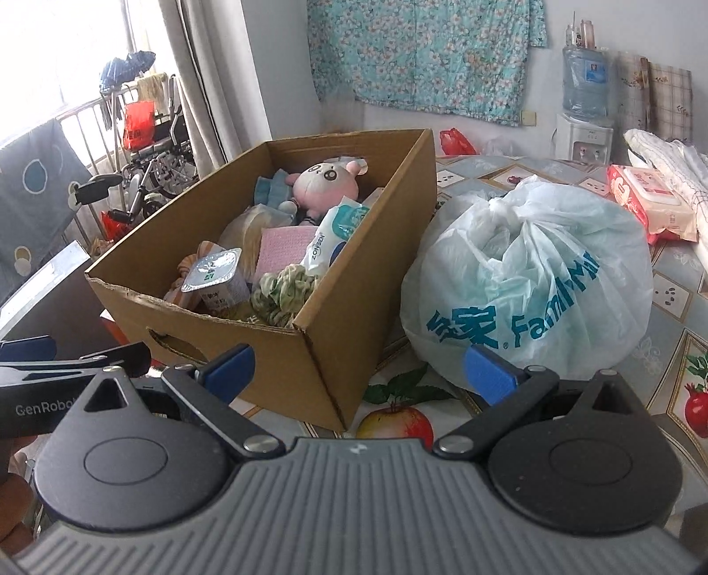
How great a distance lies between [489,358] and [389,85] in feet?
6.313

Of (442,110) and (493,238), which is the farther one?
(442,110)

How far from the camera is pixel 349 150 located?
0.482 meters

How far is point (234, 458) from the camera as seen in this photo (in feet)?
0.193

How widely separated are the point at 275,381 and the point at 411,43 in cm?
191.4

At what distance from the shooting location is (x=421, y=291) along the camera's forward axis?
0.238m

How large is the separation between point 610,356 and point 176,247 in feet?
1.601

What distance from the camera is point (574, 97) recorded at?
1265mm

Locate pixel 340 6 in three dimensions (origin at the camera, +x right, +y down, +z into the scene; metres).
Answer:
(-0.117, -1.668, 1.429)

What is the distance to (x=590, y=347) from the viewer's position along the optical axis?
19.4cm

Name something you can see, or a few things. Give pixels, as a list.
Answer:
- desk (664, 305)

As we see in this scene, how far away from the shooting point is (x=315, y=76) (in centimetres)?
163.3

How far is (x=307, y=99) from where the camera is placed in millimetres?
1623

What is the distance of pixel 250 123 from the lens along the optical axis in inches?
56.67

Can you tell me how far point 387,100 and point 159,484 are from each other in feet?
6.512

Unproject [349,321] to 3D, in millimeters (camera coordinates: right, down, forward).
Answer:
(-7, 20, 207)

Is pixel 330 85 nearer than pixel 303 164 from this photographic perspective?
No

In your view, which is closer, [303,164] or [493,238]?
[493,238]
